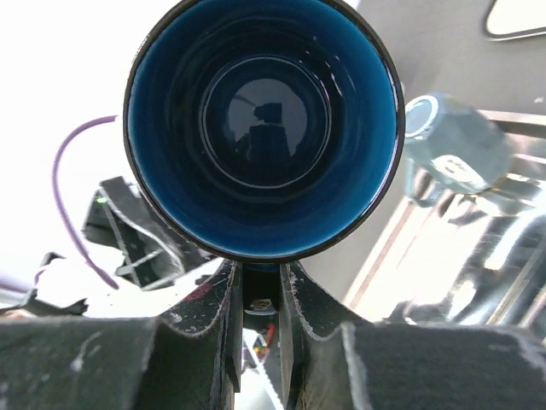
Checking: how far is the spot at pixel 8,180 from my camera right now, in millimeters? 676 millimeters
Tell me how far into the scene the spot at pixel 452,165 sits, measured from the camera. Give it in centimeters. 34.7 centimeters
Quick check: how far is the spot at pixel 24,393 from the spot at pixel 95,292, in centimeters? 57.1 centimeters
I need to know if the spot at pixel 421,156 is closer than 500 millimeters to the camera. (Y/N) Y
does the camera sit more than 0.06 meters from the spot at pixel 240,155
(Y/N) Y
